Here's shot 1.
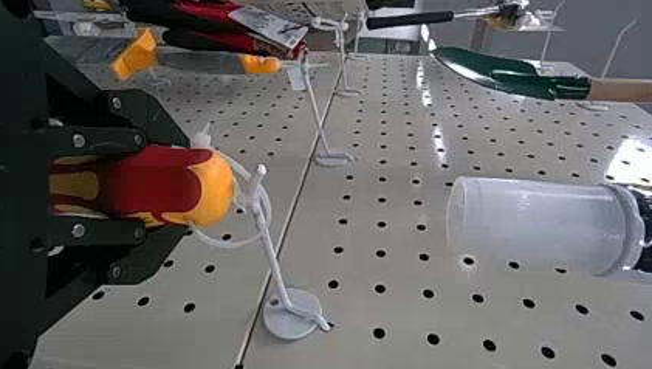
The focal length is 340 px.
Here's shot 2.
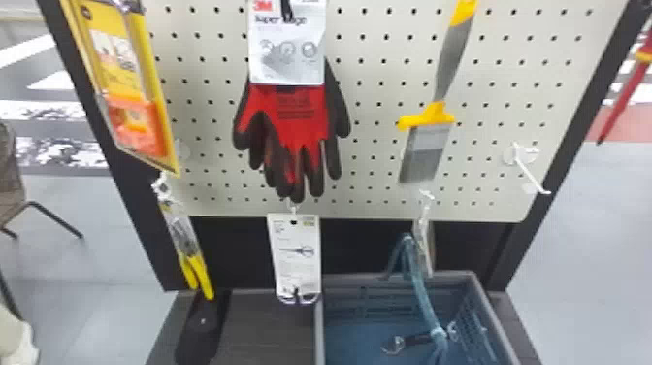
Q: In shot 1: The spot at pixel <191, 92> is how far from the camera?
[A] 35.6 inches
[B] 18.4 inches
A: [B]
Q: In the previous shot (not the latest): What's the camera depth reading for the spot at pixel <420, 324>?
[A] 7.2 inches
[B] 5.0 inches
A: [A]
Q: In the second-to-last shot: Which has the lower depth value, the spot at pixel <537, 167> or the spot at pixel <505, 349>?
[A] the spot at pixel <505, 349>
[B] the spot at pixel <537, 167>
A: [A]
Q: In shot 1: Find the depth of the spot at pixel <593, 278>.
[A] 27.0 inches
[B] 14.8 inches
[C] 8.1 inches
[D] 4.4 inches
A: [C]
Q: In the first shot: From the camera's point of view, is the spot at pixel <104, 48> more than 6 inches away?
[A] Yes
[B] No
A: [A]
